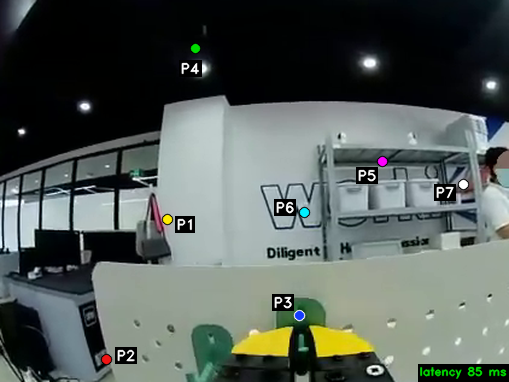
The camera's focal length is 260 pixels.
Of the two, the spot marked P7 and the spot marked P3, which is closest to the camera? the spot marked P3
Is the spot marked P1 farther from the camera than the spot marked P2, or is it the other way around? the spot marked P1
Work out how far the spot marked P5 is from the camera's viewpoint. 2.35 m
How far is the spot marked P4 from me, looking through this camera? 2.48 m
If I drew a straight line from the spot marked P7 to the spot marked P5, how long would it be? 1.14 m
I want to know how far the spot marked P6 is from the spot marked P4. 2.16 m
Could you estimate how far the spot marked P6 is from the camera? 2.53 m
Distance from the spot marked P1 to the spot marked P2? 1.45 m
